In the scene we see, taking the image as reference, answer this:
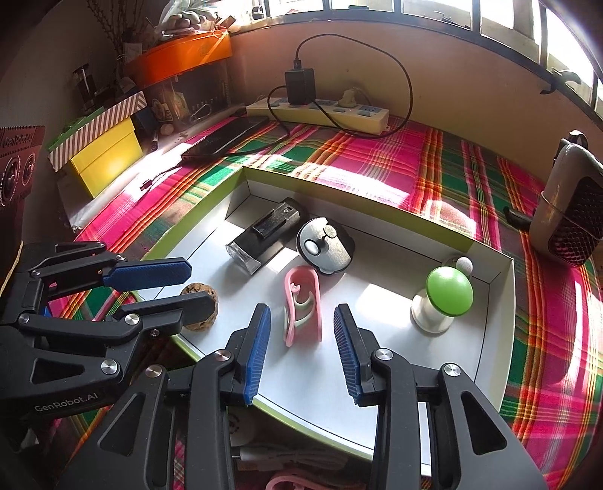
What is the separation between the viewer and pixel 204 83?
38.9cm

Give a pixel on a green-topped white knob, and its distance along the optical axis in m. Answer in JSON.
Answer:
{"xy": [446, 295], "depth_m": 0.111}

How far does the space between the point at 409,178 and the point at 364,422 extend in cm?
23.9

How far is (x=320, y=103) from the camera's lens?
34.8 centimetres

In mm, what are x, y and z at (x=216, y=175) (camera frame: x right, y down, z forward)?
(-102, -95, 263)

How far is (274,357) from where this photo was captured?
0.430 ft

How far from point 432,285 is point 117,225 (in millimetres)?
341

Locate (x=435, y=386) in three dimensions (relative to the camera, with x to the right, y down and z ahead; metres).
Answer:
(0.049, 0.048, 0.062)

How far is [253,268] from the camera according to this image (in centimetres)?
16.5

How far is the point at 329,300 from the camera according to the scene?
0.495 feet

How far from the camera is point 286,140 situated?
1.015 feet

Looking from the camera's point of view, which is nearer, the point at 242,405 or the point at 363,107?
the point at 242,405

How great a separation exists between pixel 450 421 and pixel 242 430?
96 millimetres

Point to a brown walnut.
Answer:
(200, 289)

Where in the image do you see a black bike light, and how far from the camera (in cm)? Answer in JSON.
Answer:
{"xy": [264, 235], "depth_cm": 16.2}

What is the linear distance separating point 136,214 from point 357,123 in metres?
0.333

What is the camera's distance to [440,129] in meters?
0.330

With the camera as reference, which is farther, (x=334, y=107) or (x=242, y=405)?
(x=334, y=107)

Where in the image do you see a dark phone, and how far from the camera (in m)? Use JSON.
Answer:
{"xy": [226, 138], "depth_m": 0.308}

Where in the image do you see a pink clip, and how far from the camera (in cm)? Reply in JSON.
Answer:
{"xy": [303, 305], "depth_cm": 13.5}

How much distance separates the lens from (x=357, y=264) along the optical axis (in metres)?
0.166

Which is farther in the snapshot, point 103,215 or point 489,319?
point 103,215

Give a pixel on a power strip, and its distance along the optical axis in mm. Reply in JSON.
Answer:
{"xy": [317, 114], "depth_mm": 325}
